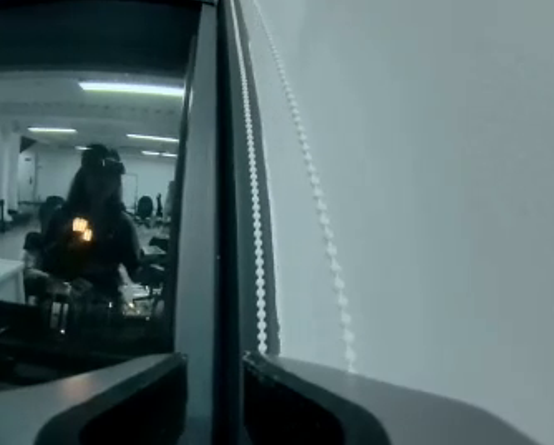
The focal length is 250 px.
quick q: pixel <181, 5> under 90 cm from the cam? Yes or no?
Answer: Yes
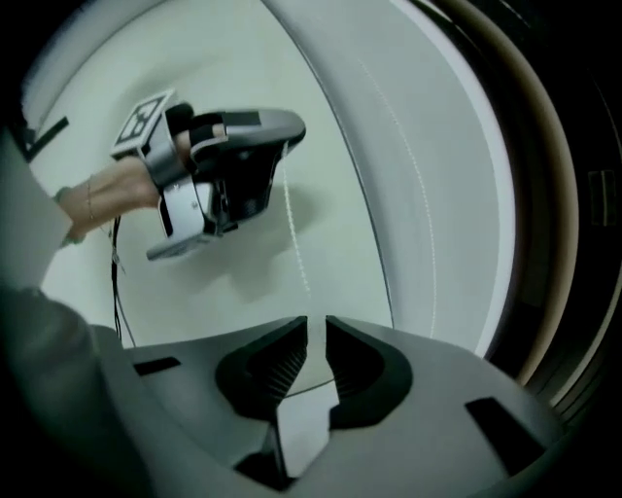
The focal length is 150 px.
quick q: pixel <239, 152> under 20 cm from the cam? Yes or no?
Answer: Yes
